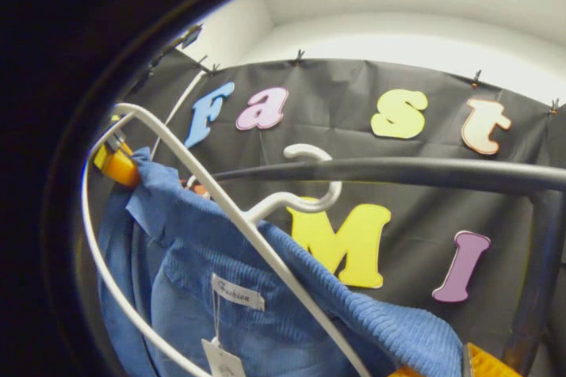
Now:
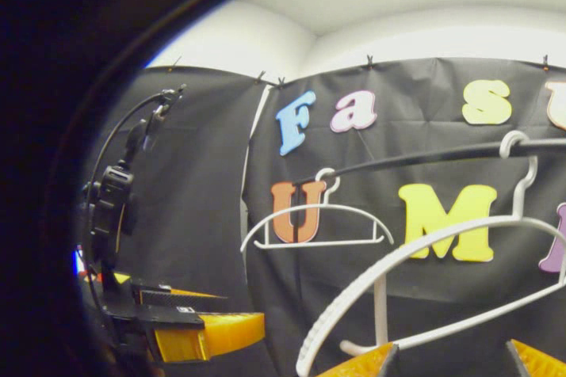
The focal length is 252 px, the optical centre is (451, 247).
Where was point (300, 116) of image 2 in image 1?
[212, 108]
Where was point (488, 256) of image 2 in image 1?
[377, 282]
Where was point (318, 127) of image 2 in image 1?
[224, 121]
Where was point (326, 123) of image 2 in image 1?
[234, 118]
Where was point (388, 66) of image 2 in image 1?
[314, 63]
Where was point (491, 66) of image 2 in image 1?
[417, 76]
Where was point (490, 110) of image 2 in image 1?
[401, 123]
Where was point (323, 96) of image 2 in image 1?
[242, 88]
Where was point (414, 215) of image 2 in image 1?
[301, 232]
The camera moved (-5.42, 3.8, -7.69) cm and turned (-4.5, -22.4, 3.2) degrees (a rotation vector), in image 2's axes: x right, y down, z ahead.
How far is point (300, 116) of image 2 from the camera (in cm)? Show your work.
Same point in image 1: (212, 108)
Lens distortion: too large to triangulate
Depth: about 90.1 cm
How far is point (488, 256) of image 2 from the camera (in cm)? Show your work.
Same point in image 1: (377, 282)
Lens distortion: too large to triangulate
Depth: about 89.2 cm
